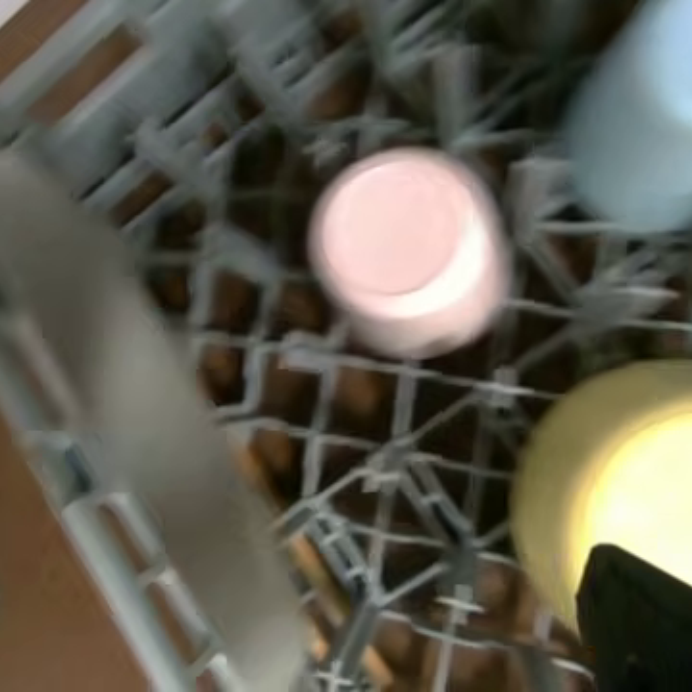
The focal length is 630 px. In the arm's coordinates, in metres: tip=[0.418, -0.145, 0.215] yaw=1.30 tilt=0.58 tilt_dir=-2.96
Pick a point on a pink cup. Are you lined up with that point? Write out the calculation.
Pink cup: at (410, 256)
Going straight down, the gripper lands at: (405, 456)
Offset right in the picture ≈ 0.011 m
Offset up in the picture ≈ 0.074 m
Picture right, in the arm's axes = (cos(yaw), sin(yaw)) = (cos(1.30), sin(1.30)) = (0.267, 0.964)
Picture up, in the arm's axes = (-sin(yaw), cos(yaw)) = (-0.964, 0.267)
Move = offset right × picture right + offset up × picture up = 0.011 × (0.267, 0.964) + 0.074 × (-0.964, 0.267) = (-0.068, 0.030) m
Target = tip + move = (0.418, -0.145) + (-0.068, 0.030) = (0.350, -0.115) m
Distance to move = √((-0.068)² + 0.030²) = 0.074 m
Lined up (within 0.02 m)? 0.074 ≥ 0.02, so no
